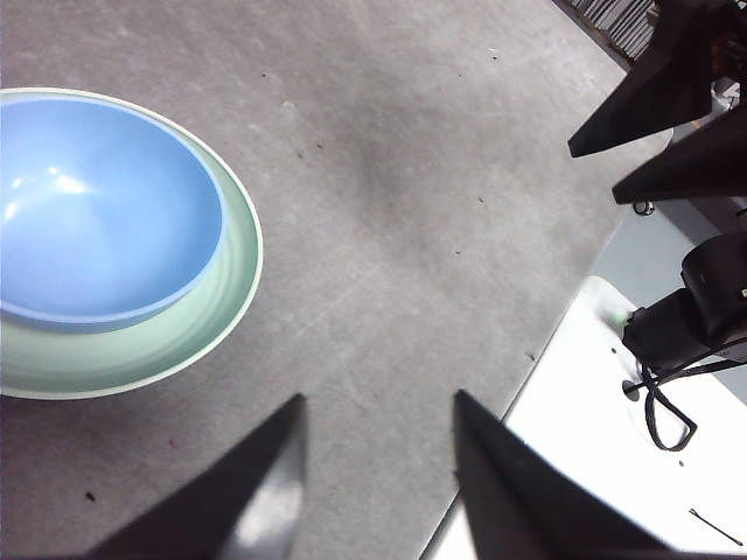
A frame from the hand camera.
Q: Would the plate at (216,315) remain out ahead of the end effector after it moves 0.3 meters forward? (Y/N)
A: N
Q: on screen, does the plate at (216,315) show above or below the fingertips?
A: above
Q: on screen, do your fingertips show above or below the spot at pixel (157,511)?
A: above
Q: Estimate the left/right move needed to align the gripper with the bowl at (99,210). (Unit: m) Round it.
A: left by 0.16
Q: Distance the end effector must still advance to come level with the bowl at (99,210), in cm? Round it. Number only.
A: 19
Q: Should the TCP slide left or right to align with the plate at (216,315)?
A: left
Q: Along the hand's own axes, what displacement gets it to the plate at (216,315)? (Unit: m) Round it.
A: left by 0.09, down by 0.04, forward by 0.15
